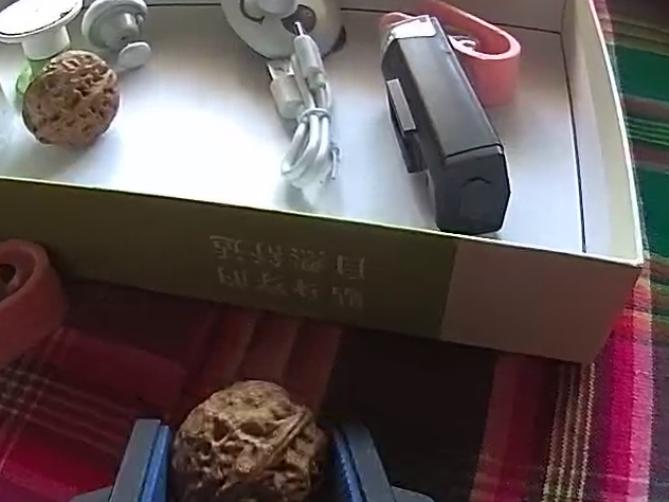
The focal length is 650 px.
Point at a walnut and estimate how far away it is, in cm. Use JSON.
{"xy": [245, 470], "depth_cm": 10.7}
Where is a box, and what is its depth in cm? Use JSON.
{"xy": [333, 287], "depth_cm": 13.6}
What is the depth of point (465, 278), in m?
0.122
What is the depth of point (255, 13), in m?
0.208
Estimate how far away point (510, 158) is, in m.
0.174
